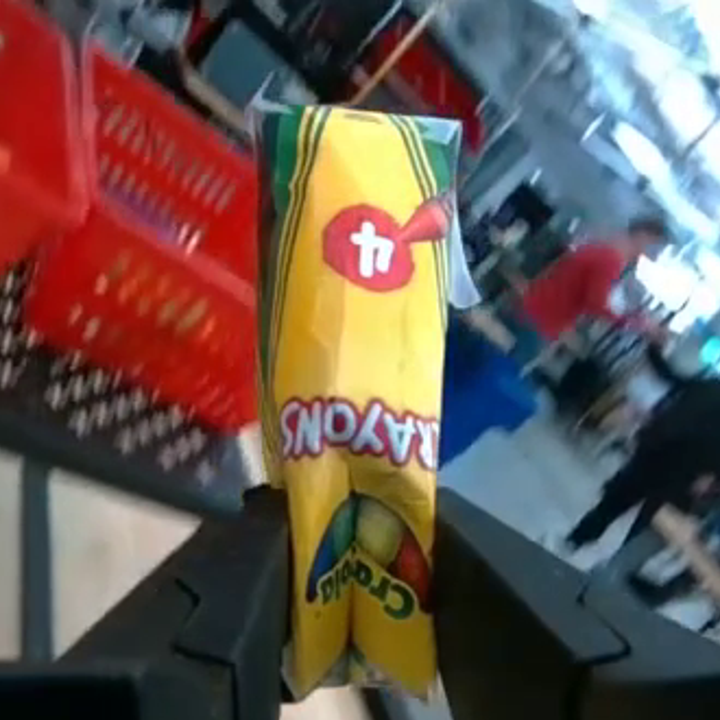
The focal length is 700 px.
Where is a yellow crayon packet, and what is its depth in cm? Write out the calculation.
Location: (356, 328)
Edge pixels: (366, 112), (366, 686)
Apparent size = 686 - 112 = 574 px
Real size: about 7.7 cm
Distance from the camera = focal length * real size / apparent size = 700 * 7.7 / 574 = 9.4 cm
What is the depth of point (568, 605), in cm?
6.7
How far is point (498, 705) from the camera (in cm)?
7.4
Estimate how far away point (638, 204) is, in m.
4.585
